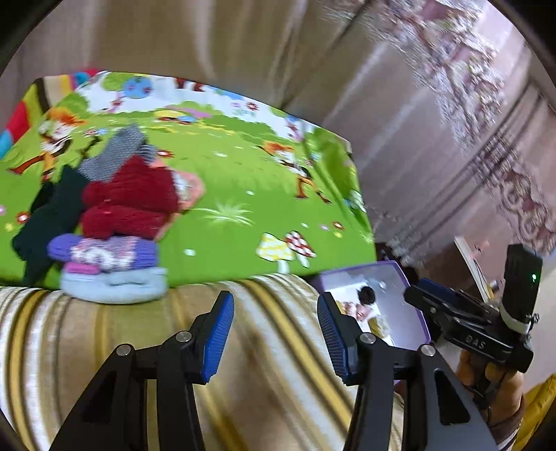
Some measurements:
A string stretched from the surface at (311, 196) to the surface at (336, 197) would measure 9.1 cm.
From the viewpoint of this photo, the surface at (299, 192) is 48.1 cm away.
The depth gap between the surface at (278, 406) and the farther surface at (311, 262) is 24.6 cm.
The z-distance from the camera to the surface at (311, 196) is 49.7 cm.
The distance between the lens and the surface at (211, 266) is 26.9 cm.
